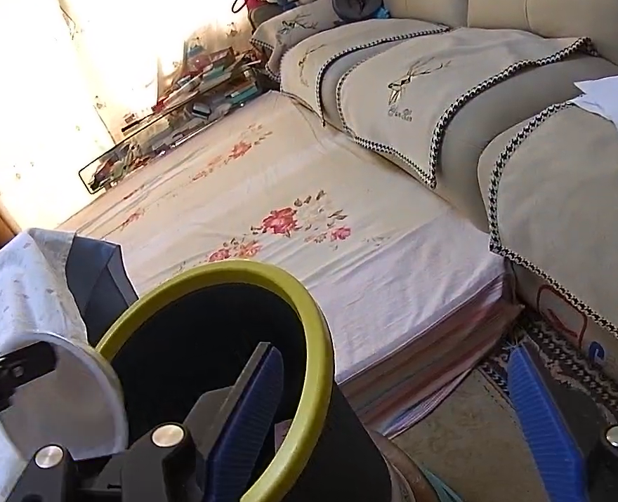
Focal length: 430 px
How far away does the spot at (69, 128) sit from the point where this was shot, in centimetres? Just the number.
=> 243
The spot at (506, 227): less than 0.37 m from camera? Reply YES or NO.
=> NO
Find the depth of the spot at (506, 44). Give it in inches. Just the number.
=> 36
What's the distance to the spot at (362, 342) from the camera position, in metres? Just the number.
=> 0.83
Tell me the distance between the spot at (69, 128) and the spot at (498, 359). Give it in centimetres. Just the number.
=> 274
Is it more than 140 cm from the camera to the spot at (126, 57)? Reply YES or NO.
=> YES
